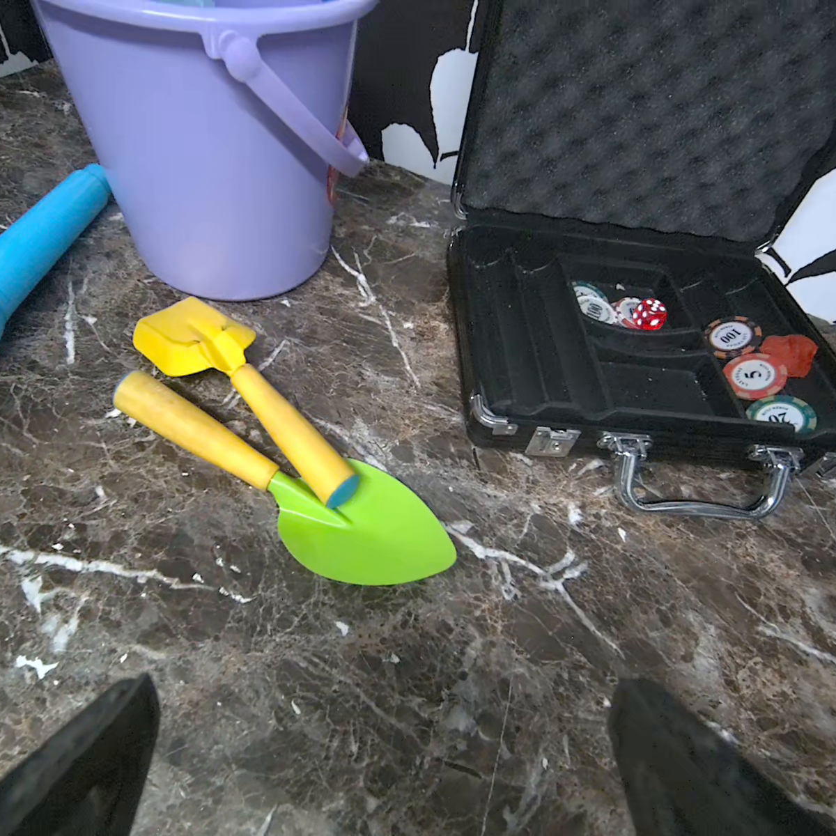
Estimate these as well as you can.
A hand sweeping in sideways from the right side of the frame would come level with which one first, the yellow spade at pixel (194, 340) or the green trowel at pixel (361, 534)? the green trowel
For a viewer looking at a mirror reflection of this photo, which item sits on the left-hand side, the green trowel at pixel (361, 534) or the yellow spade at pixel (194, 340)? the green trowel
